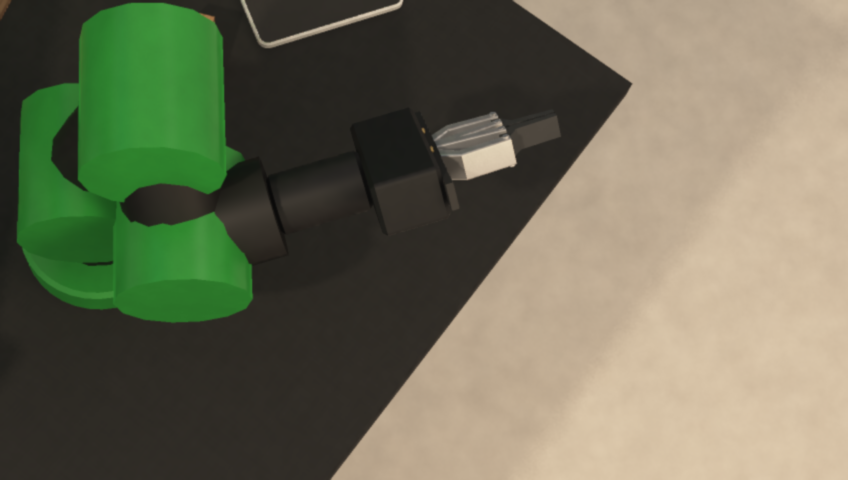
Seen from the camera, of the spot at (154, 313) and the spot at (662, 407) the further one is the spot at (662, 407).
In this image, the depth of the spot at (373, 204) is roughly 1.01 metres.
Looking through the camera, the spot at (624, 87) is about 1.29 metres away.
